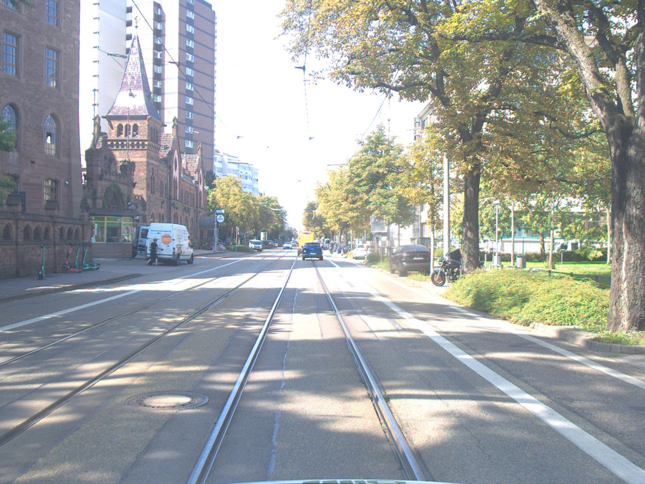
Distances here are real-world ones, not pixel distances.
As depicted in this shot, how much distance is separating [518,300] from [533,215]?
3526 centimetres

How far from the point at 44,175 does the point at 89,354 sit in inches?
1311

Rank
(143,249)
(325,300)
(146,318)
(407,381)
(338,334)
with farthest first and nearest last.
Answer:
(143,249), (325,300), (146,318), (338,334), (407,381)

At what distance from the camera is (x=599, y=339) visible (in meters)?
10.5

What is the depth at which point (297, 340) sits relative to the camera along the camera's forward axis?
32.9 feet

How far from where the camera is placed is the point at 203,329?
431 inches

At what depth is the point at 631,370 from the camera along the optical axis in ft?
27.5

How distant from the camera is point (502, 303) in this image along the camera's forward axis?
15.7m

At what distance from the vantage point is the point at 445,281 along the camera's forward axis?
24608 mm

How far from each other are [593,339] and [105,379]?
7.75 meters

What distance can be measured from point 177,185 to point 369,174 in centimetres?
2936

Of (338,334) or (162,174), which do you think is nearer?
(338,334)

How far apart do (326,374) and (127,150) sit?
182ft

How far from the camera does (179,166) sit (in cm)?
7210

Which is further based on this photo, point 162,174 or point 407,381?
point 162,174

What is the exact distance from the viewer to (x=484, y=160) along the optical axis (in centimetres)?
2069

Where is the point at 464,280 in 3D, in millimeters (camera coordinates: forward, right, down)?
(20019, 4363, 1129)

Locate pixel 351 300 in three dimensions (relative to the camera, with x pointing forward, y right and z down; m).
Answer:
(16.86, 0.75, 1.45)

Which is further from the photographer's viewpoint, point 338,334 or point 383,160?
point 383,160

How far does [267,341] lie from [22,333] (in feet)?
13.4

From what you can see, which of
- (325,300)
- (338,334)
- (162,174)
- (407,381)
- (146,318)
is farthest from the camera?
(162,174)

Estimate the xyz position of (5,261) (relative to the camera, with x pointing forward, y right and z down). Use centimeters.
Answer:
(2231, -1089, 63)

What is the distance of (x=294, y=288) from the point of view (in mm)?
21229
